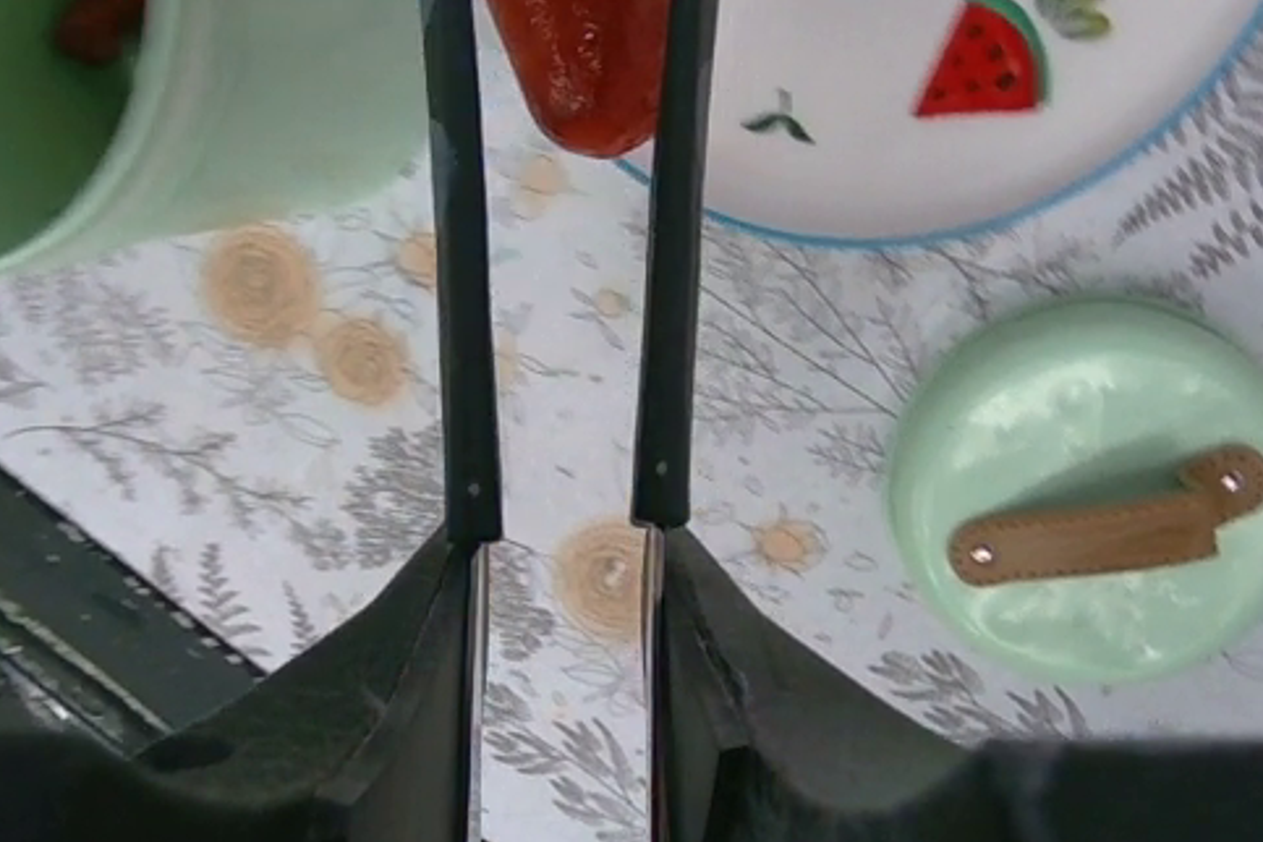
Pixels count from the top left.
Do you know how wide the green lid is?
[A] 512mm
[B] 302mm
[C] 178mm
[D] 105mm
[D] 105mm
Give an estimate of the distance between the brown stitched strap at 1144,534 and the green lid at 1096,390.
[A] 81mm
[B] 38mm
[B] 38mm
